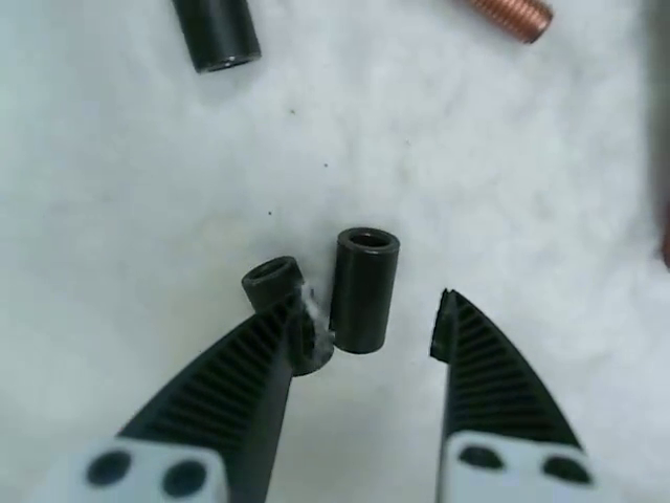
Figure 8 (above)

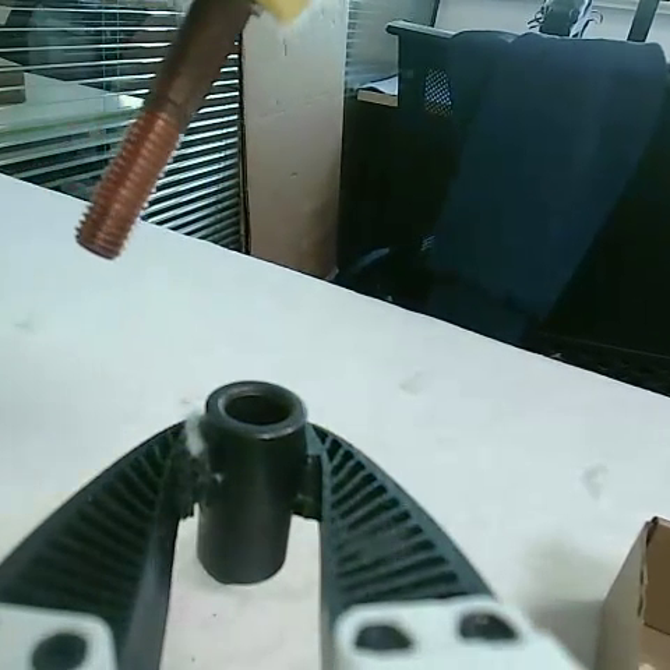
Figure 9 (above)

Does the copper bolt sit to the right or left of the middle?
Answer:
Left.
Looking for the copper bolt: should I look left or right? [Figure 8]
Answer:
Right.
